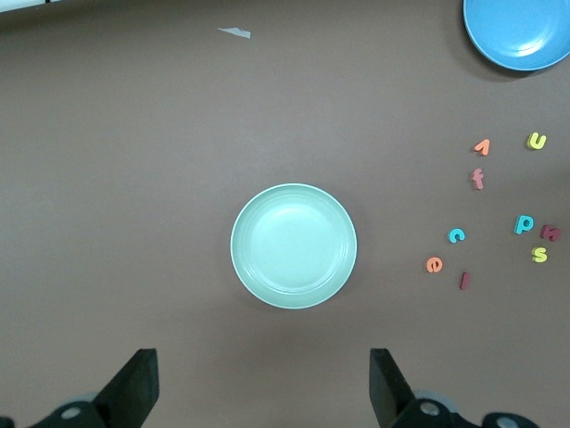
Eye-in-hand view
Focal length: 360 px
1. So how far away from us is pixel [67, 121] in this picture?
Approximately 0.579 metres
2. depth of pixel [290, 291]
Approximately 0.575 metres
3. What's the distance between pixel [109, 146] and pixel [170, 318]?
Approximately 0.295 metres
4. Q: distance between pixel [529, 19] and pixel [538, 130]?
Approximately 0.174 metres
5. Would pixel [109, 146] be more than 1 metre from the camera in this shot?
Nope
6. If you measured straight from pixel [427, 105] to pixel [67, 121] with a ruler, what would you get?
Approximately 0.582 metres
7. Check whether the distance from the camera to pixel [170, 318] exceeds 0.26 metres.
Yep
